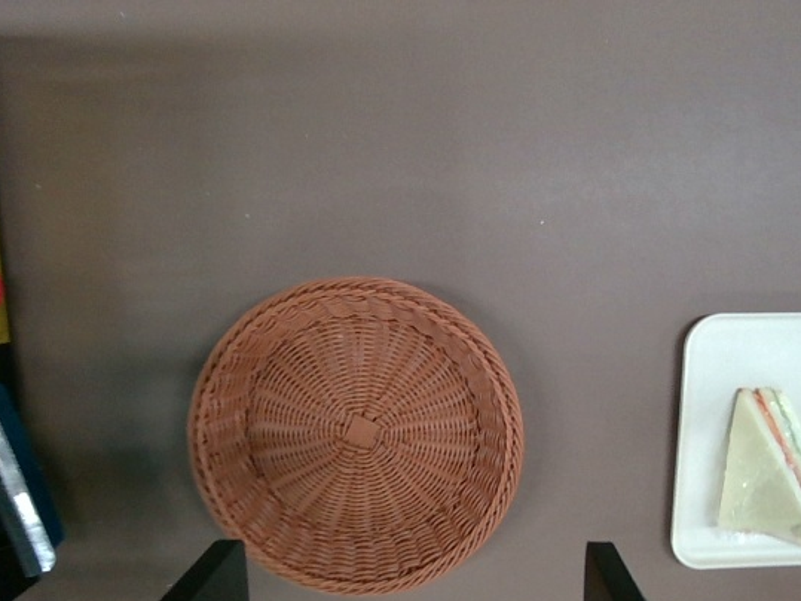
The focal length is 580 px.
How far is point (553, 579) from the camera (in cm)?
60.1
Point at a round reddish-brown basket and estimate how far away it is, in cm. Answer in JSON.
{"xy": [355, 432], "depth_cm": 54.1}
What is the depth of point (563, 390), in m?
0.562
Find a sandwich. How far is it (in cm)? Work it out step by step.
Pixel: (779, 469)
Edges: (779, 539), (794, 414)
Apparent size = sqrt((794 - 779)**2 + (539 - 414)**2) = 126 px
Real size ~ 12.5 cm
Distance from the camera = focal length * real size / apparent size = 580 * 12.5 / 126 = 57.5 cm
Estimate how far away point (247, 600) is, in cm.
15.2
